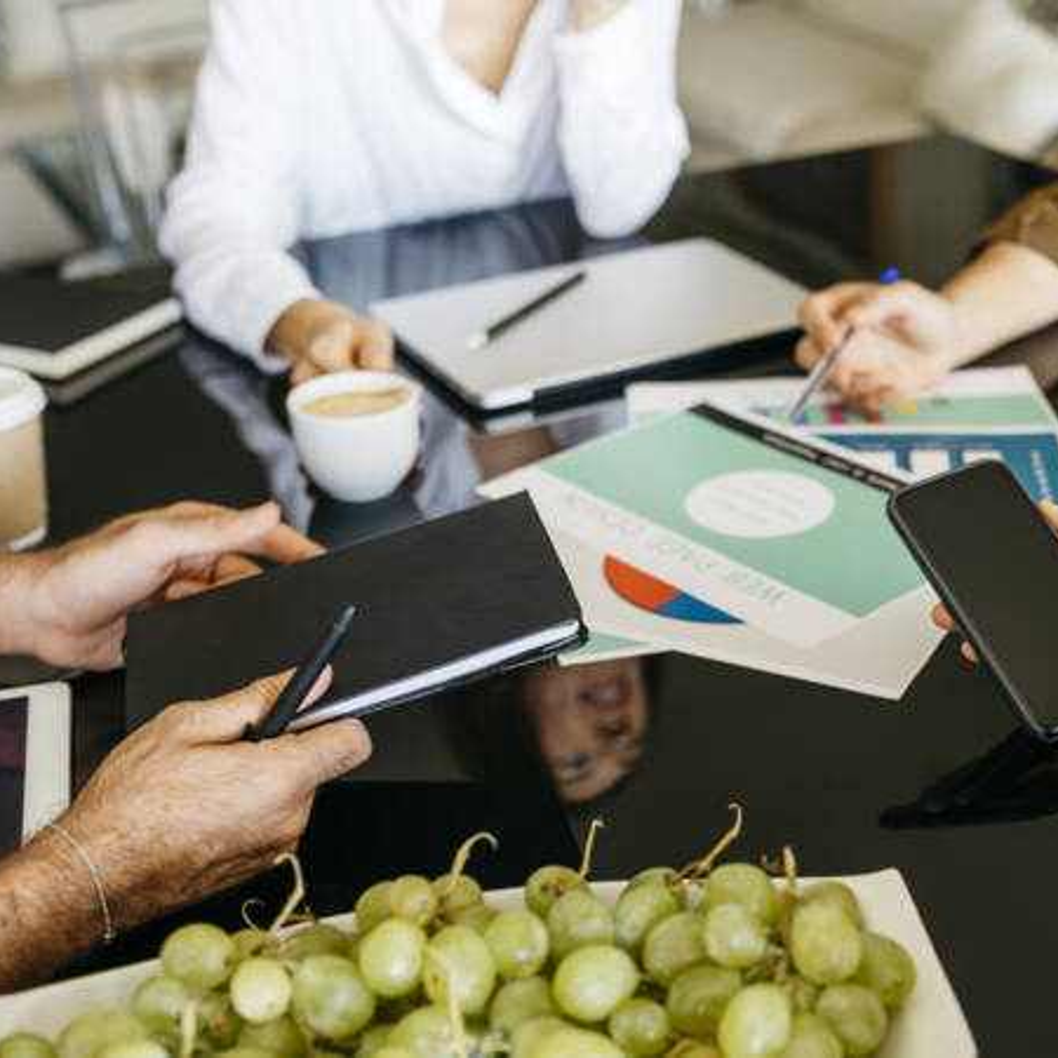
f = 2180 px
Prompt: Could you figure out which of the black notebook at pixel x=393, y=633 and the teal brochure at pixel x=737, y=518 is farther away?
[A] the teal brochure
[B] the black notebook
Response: A

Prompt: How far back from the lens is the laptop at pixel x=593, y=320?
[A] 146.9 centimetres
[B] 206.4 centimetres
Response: A

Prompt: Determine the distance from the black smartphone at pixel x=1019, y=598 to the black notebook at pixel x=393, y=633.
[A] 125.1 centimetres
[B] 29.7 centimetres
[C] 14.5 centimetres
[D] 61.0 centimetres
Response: B

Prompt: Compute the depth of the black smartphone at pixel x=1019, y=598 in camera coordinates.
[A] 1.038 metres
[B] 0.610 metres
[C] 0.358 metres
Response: A

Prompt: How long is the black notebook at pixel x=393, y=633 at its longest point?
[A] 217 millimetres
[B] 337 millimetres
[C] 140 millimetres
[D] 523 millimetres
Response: A

